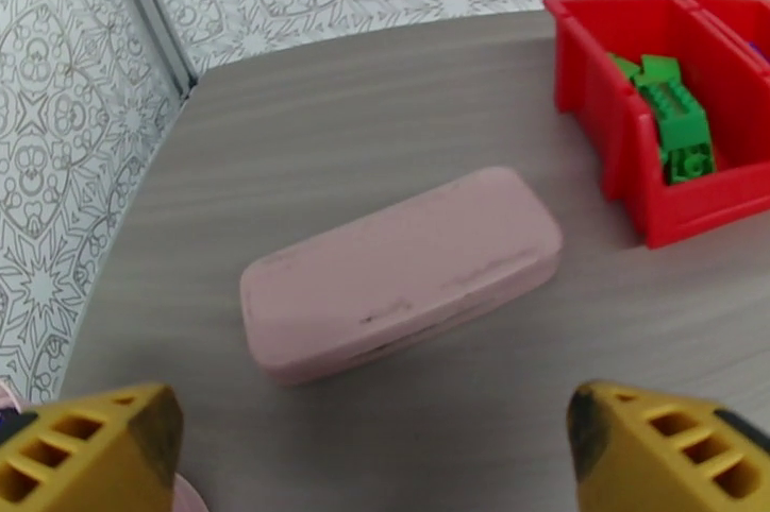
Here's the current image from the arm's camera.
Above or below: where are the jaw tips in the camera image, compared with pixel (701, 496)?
Above
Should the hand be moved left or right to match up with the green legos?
Right
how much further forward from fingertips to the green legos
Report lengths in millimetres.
138mm
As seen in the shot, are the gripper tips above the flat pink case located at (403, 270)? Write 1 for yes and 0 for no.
0
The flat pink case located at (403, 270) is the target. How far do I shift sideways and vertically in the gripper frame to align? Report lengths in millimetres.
Right by 16mm, then down by 40mm
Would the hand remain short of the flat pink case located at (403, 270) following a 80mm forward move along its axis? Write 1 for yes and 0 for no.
1
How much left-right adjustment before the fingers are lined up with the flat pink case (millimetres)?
Right by 16mm
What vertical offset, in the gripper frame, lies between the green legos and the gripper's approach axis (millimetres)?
Up by 33mm
